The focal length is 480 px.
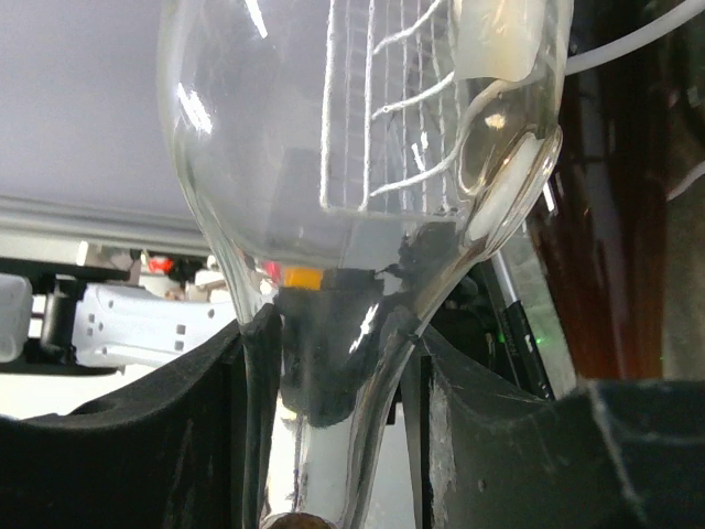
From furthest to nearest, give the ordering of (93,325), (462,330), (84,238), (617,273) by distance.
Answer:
(84,238), (93,325), (462,330), (617,273)

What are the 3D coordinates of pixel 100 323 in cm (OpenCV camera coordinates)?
(-18.6, 4.4, 35.2)

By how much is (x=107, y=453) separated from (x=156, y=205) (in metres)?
0.547

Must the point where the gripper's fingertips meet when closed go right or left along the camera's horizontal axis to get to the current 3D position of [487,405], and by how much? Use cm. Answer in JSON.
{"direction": "right", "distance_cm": 2.6}

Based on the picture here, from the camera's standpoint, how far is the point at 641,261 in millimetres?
183

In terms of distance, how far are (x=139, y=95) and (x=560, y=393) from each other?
0.435 m

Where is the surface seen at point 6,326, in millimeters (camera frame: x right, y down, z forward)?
(-230, 41, 316)

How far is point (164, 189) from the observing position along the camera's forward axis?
54.1cm

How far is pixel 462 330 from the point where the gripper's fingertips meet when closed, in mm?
175

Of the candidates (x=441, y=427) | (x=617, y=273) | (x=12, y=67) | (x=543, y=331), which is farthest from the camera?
(x=12, y=67)

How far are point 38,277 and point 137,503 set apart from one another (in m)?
0.389

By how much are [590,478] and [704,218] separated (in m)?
0.206

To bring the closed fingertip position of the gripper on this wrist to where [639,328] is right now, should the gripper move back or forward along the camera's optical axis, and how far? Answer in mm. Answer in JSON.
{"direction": "forward", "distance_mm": 32}

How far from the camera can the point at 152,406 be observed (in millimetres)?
74

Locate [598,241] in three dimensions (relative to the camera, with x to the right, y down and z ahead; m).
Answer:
(0.098, -0.009, 0.188)

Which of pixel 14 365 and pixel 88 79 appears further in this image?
pixel 88 79

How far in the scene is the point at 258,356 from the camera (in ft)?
0.383

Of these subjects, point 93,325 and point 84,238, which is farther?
point 84,238

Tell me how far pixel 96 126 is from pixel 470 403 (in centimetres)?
50.6

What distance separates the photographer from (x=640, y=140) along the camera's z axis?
185 millimetres

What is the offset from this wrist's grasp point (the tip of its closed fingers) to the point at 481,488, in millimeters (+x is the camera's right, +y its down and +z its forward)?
(21, 10, -90)

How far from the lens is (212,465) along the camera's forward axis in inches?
3.53

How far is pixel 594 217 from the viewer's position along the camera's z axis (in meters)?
0.189

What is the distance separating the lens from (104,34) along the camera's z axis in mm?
403

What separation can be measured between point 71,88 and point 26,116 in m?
0.059

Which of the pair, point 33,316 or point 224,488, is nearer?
point 224,488

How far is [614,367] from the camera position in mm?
183
